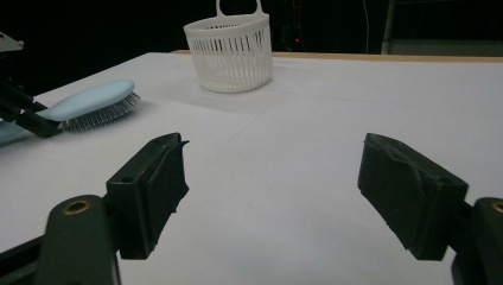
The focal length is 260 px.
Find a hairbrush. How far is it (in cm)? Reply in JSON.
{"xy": [95, 97], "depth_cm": 35.0}
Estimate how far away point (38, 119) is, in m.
0.336
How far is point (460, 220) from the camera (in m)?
0.065
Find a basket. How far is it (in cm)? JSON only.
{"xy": [229, 54], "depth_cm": 34.9}
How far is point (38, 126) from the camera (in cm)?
33.8
